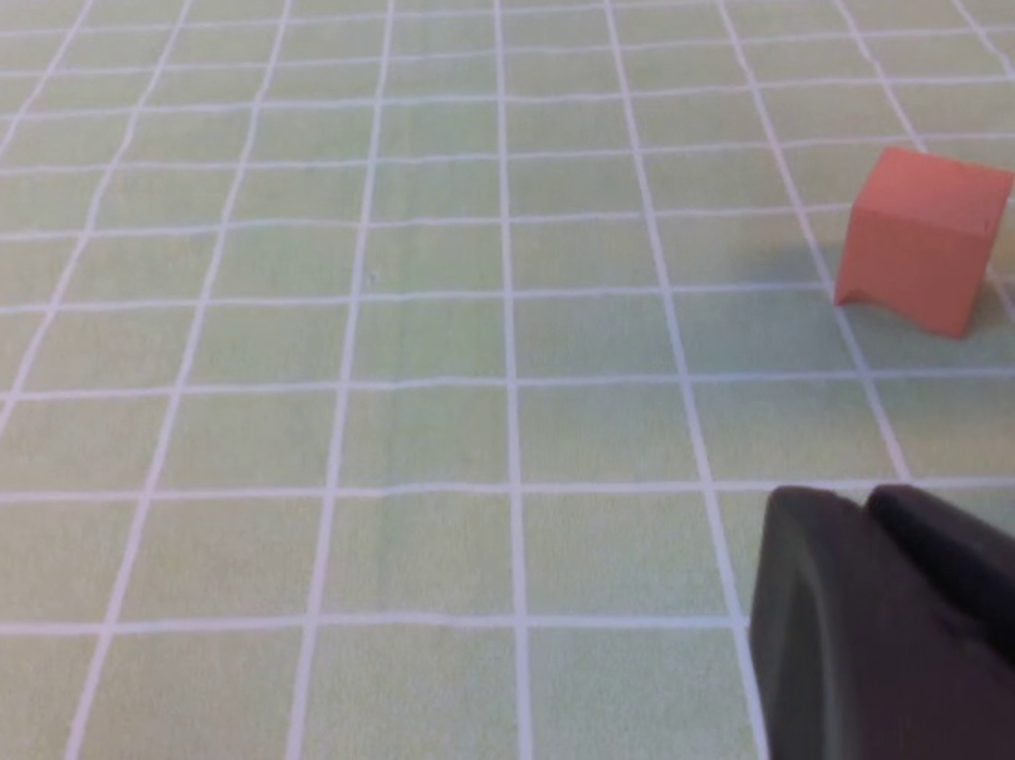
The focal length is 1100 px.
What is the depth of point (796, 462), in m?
0.293
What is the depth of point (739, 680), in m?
0.248
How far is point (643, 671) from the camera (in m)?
0.251
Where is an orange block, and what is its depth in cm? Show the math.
Position in the image: (924, 238)
Endpoints: (897, 312), (944, 158)
Apparent size = sqrt((944 - 897)**2 + (312 - 158)**2) = 161 px
Actual size ~ 4.7 cm
Depth = focal length * actual size / apparent size = 1100 * 4.7 / 161 = 32.1 cm
